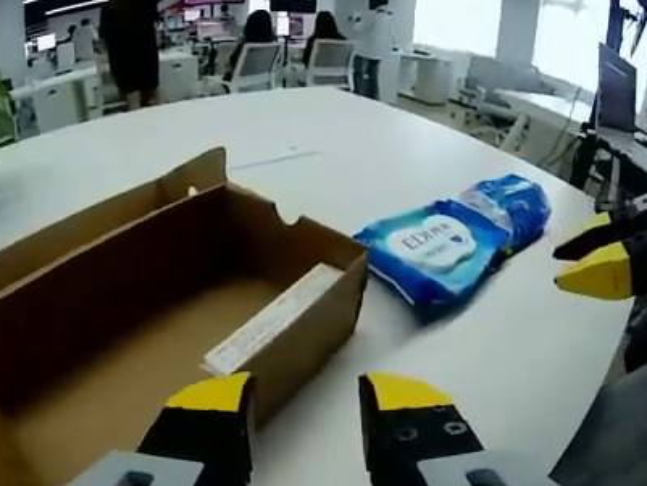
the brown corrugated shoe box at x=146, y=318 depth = 0.27 m.
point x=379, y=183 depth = 0.52 m.
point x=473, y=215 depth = 0.39 m.
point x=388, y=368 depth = 0.25 m.
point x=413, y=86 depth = 4.49 m.
